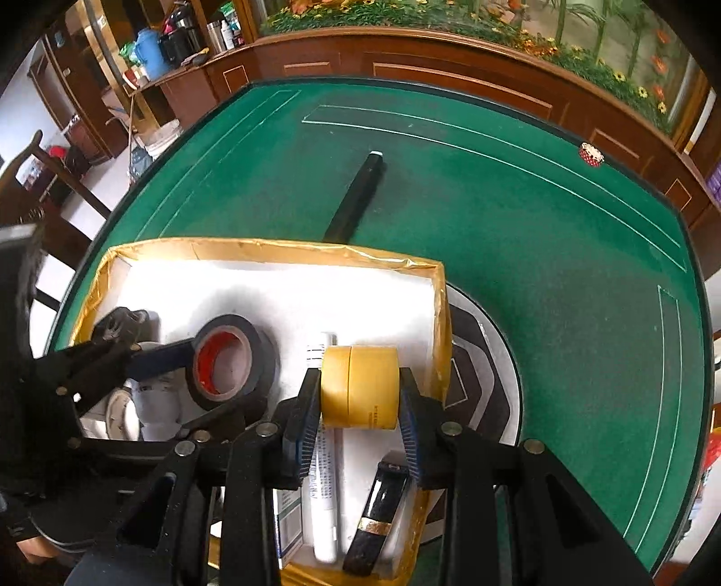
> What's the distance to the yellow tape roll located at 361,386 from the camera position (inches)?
It's about 4.1 inches away.
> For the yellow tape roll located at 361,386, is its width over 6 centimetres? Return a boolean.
false
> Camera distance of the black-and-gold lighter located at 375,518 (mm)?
Roughly 111 millimetres from the viewpoint.
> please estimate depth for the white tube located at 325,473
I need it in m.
0.130 metres from the camera.
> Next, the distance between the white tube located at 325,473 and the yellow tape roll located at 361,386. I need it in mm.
Around 68 millimetres, point to point.
